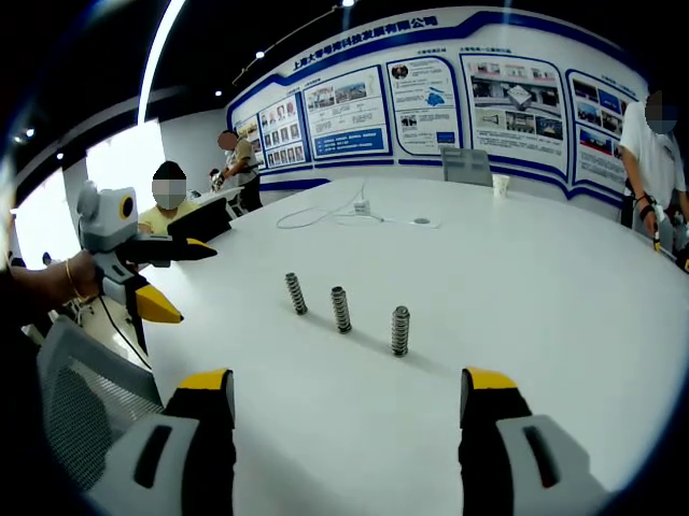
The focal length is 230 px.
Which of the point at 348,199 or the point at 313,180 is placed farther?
the point at 313,180

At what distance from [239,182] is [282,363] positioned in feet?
8.341

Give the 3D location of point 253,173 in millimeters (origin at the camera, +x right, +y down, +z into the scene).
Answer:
(-1096, -1069, 2298)

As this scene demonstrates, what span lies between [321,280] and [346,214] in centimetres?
33.1

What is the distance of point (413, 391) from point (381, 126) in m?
2.491

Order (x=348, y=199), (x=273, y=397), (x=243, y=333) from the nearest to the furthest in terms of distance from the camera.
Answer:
(x=273, y=397), (x=243, y=333), (x=348, y=199)

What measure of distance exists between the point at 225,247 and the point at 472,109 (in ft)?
7.048

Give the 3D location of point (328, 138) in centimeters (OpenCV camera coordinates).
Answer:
(-24.8, -162.1, 253.3)

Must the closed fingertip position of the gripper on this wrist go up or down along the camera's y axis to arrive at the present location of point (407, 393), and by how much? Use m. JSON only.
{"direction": "down", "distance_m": 0.052}

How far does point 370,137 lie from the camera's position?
220.5 cm

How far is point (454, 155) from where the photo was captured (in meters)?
1.563

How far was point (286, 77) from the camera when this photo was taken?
2.321 metres

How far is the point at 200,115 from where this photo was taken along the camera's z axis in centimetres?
314.4

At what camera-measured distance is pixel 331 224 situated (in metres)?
0.584

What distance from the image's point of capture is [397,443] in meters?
0.133

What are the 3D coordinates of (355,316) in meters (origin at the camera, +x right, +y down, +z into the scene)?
(0.009, 0.062, 0.273)

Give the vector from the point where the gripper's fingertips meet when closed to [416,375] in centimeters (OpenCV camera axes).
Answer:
(5.9, 4.1, 6.3)

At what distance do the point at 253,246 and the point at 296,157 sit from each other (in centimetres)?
299.4

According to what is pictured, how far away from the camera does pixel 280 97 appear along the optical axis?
8.436 feet

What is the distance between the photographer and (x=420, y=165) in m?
2.058

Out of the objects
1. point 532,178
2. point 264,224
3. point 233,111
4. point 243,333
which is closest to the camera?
point 243,333

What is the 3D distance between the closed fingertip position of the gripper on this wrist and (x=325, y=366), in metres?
0.100

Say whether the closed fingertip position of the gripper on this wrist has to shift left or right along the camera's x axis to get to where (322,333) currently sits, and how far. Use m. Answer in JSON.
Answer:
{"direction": "left", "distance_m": 0.034}

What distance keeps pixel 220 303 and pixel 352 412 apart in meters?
0.277

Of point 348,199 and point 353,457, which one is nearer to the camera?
point 353,457

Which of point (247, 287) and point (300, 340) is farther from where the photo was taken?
point (247, 287)

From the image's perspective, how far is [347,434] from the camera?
14.6 cm
